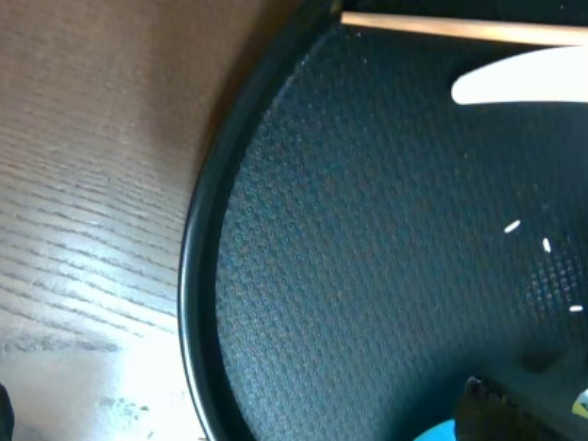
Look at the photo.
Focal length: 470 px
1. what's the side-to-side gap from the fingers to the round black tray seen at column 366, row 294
6.3 centimetres to the right to line up with the round black tray seen at column 366, row 294.
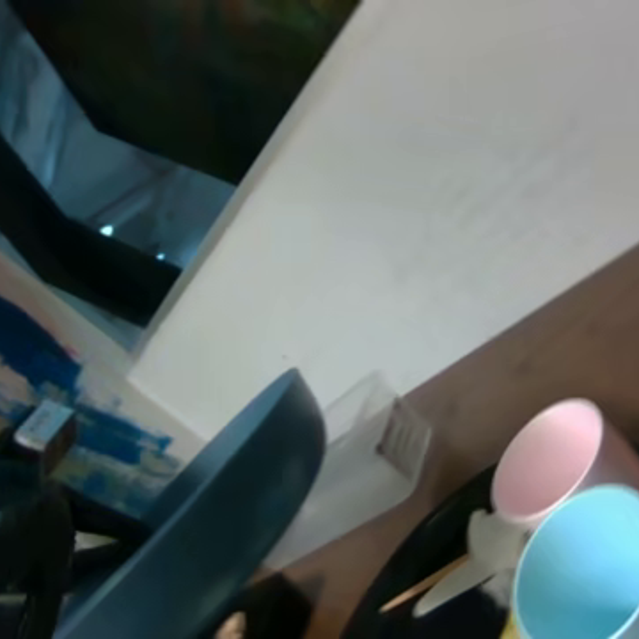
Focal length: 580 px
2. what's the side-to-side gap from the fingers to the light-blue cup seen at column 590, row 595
10.8 centimetres to the right to line up with the light-blue cup seen at column 590, row 595.
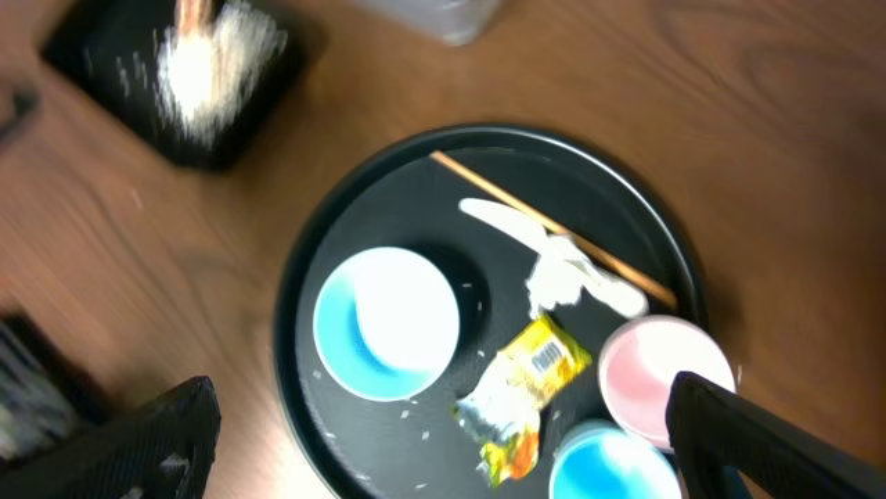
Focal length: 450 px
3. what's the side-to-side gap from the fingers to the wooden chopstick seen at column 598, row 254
12.9 centimetres to the right to line up with the wooden chopstick seen at column 598, row 254.
